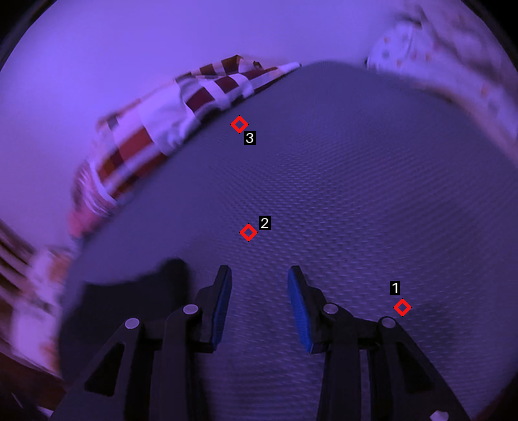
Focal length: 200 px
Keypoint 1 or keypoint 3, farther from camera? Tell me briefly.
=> Measured from the camera, the farther of keypoint 1 and keypoint 3 is keypoint 3.
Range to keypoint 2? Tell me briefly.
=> Keypoint 2 appears at a camera distance of 183mm.
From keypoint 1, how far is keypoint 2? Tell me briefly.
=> The distance of keypoint 1 from keypoint 2 is about 141mm.
